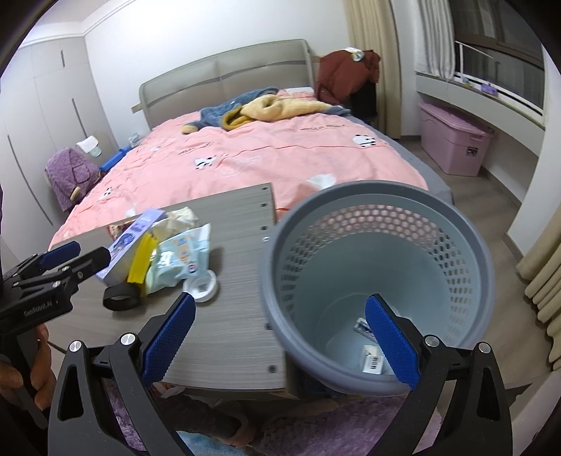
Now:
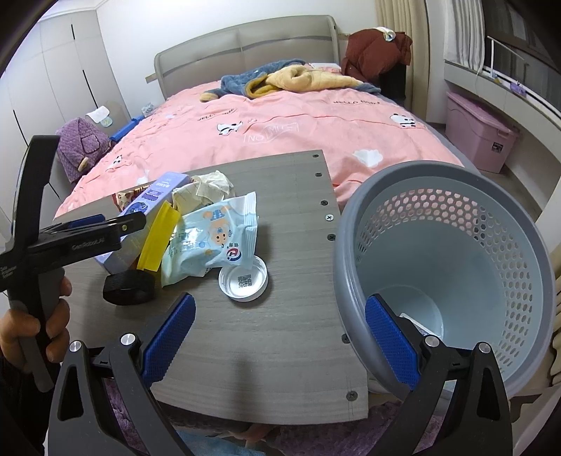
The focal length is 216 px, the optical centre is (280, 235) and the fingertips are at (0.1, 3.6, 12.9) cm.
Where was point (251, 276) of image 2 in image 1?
[206, 284]
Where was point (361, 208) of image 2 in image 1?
[284, 230]
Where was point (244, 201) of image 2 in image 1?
[201, 231]
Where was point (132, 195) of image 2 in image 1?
[123, 227]
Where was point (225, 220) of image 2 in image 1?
[187, 245]
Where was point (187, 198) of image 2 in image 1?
[161, 230]
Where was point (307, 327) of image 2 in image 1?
[242, 318]
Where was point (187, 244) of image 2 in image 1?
[162, 263]
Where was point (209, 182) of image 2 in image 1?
[178, 217]
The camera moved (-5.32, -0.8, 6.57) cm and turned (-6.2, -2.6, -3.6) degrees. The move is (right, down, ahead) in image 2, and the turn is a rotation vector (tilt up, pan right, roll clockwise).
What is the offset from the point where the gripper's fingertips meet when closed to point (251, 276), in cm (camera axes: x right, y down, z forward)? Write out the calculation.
In image 1: (206, 284)
Lens distortion: too large to triangulate
Estimated depth: about 17.5 cm
Right of the camera = (x - centre x) * depth / focal length = (251 - 280) * 17.5 / 216 = -2.3 cm
Down from the camera = (y - centre y) * depth / focal length = (276 - 235) * 17.5 / 216 = 3.3 cm
Offset = (right, down, depth) - fingertips = (-2.3, 3.3, 17.5) - (0.1, 3.6, 12.9) = (-2.4, -0.3, 4.6) cm
Is that point where the fingertips would close? no
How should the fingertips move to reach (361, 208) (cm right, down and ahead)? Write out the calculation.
In image 1: (284, 230)
Lens distortion: small
Without the rotation = (284, 230) rotated by (6.2, 2.6, 3.6) degrees = (295, 207)
Disparity in x = 295 - 361 = -66 px
Pixels from centre = 295 - 280 = 15 px
Depth = (focal length * move right - pixels from centre * move ahead) / disparity = (216 * (-5.32) - 15 * 6.57) / (-66) = (-1149.12 - 98.55) / (-66) = -1247.67 / (-66) = 18.9 cm
Right of the camera: about 7.5 cm
Down from the camera: about -2.5 cm
Offset = (right, down, depth) - fingertips = (7.5, -2.5, 18.9) - (0.1, 3.6, 12.9) = (7.4, -6.1, 6.0) cm
Is that point where the fingertips would close? no
